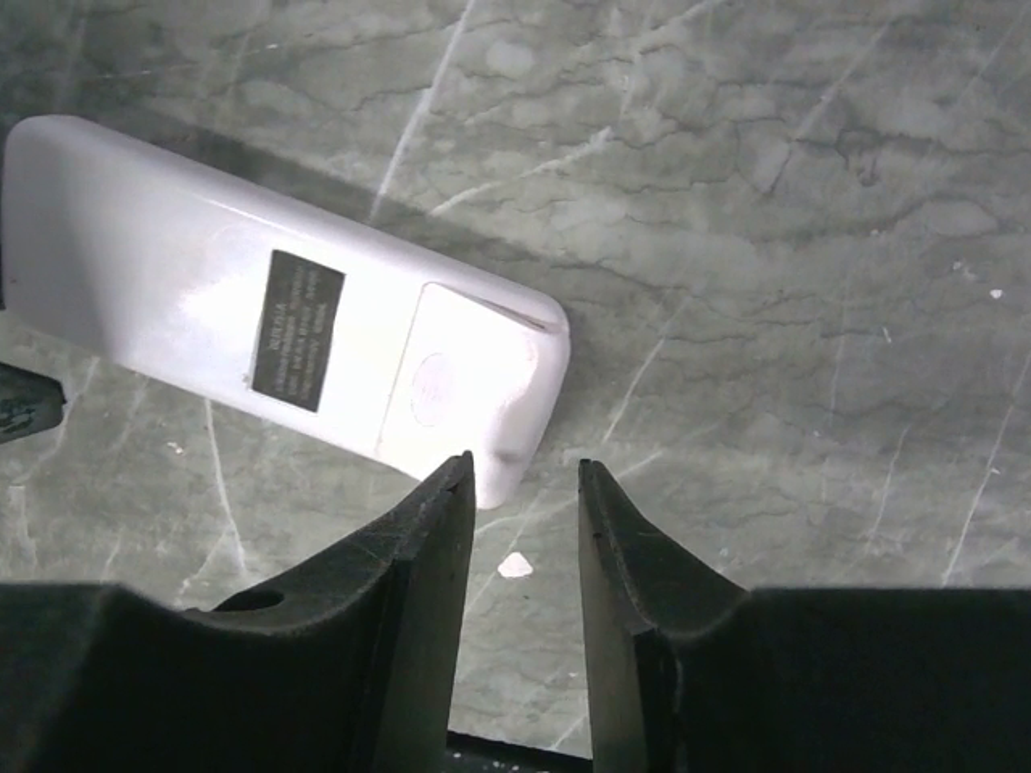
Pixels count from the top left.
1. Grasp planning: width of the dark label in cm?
1.7
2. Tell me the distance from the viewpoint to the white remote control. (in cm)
15.8
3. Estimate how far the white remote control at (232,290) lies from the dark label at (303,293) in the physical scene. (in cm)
1.7
